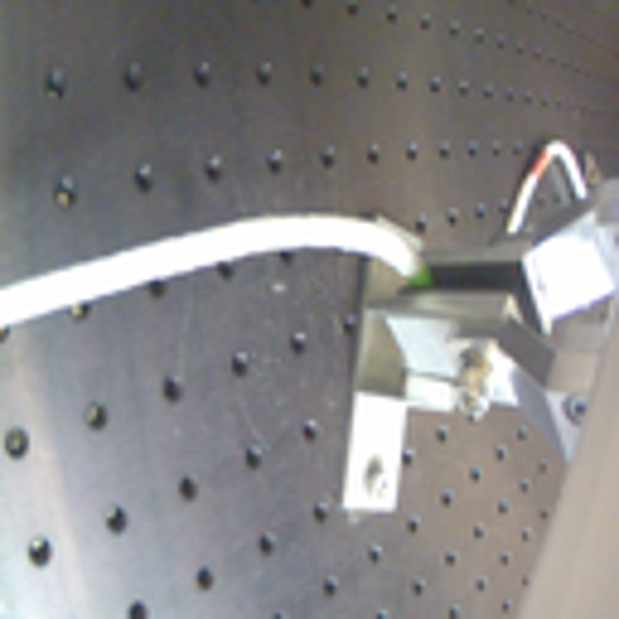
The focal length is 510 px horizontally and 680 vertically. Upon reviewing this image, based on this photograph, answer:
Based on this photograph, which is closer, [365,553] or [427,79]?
[365,553]

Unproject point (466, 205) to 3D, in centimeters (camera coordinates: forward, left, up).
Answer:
(24.6, -8.0, 4.0)

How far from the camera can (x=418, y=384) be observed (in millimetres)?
179

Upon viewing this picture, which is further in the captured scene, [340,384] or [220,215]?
[340,384]

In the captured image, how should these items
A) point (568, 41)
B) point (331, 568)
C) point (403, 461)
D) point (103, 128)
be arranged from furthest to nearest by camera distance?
point (568, 41), point (403, 461), point (331, 568), point (103, 128)

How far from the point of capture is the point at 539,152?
0.973ft

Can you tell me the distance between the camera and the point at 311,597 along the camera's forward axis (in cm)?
18.4

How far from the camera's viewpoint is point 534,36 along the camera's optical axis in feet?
0.992

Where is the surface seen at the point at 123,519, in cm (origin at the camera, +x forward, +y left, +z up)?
(14.5, 5.6, -4.7)

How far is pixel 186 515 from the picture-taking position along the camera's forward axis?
155 mm

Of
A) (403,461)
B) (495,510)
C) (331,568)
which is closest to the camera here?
(331,568)

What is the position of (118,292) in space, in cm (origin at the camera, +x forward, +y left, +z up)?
(14.4, 5.5, 0.5)

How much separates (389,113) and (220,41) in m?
0.081

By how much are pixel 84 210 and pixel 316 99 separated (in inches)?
3.70

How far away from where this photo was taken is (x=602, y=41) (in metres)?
0.387

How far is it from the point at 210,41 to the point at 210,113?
0.020 m

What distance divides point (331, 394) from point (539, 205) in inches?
7.24

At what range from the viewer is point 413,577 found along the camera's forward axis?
219mm

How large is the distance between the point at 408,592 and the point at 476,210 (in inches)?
5.80

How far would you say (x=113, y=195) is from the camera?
0.143m

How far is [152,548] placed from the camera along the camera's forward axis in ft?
0.485

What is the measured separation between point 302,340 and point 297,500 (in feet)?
0.143

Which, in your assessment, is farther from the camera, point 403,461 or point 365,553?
point 403,461
